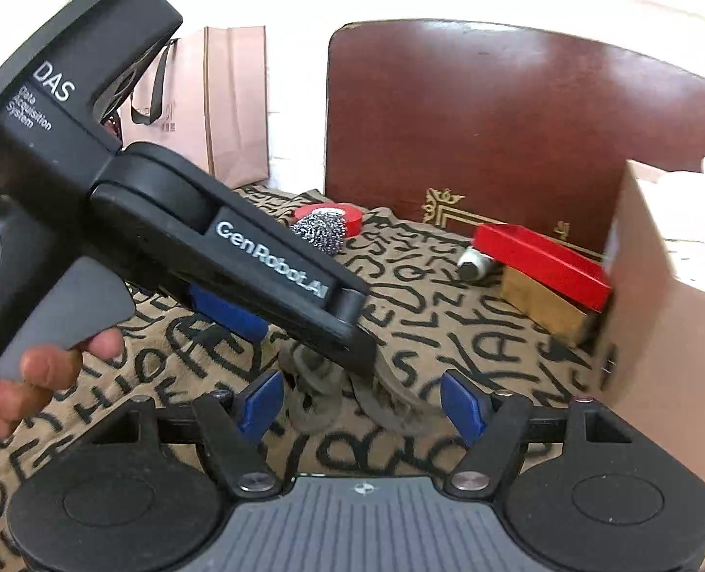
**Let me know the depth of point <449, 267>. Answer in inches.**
Approximately 12.7 inches

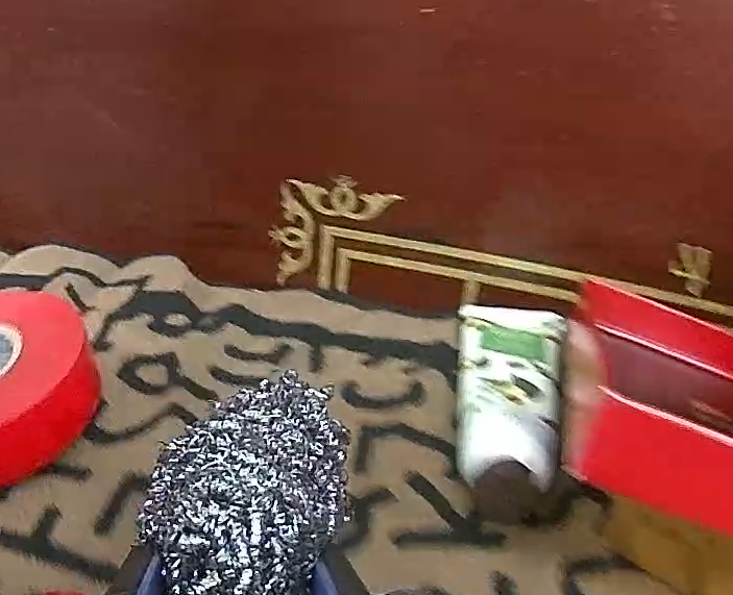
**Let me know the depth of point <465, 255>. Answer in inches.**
Approximately 12.3 inches

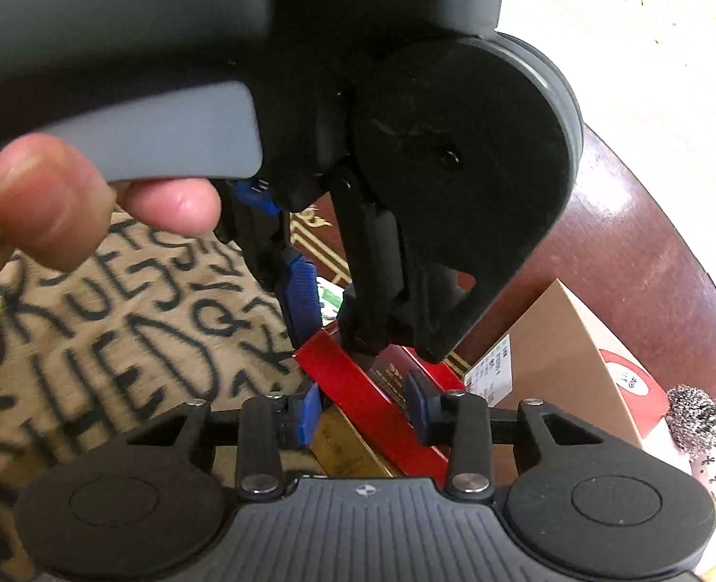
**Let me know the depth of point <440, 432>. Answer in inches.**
Approximately 3.7 inches

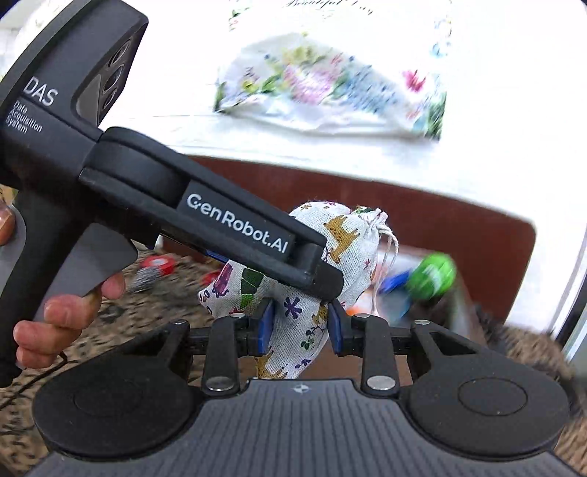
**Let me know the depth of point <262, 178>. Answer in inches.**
Approximately 21.3 inches

